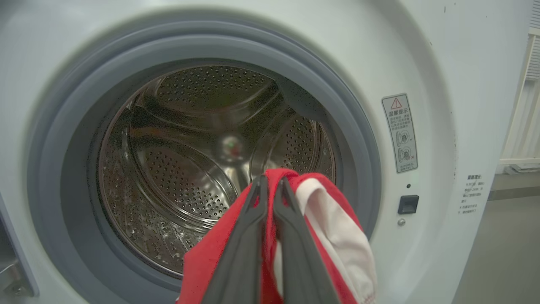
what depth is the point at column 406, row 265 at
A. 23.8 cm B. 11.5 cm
A
